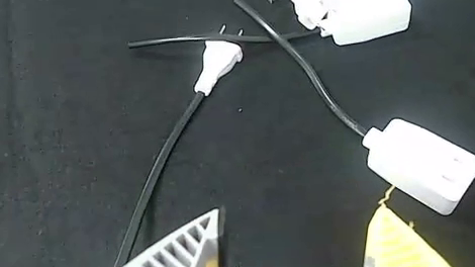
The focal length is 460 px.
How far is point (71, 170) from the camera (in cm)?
26.1
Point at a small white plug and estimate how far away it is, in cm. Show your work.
Position in the image: (418, 162)
Edge pixels: (400, 190), (433, 134)
Size in the image = √((433 - 400)² + (190 - 134)²) = 65 px
Real size ≈ 3.3 cm
Depth = focal length · real size / size in the image = 460 · 3.3 / 65 = 23.4 cm
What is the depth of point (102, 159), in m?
0.263
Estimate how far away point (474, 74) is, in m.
0.271
